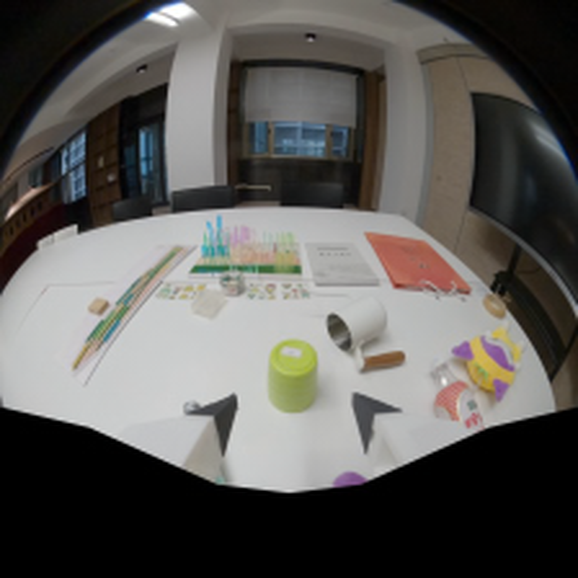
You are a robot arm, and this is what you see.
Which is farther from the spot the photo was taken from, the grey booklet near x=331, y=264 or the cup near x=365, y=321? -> the grey booklet
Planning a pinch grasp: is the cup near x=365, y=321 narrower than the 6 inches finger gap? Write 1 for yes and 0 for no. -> 1
